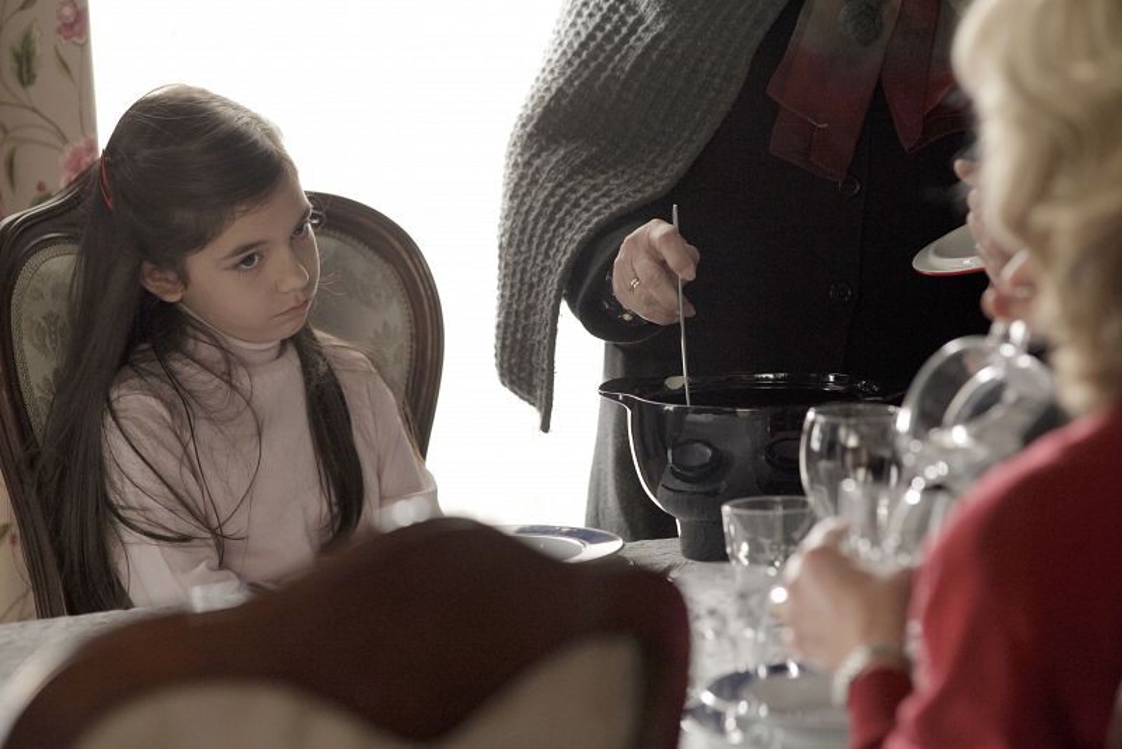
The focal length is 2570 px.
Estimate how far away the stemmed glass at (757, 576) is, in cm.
205.3
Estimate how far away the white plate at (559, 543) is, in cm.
240.1
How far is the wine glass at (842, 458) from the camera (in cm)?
199.3
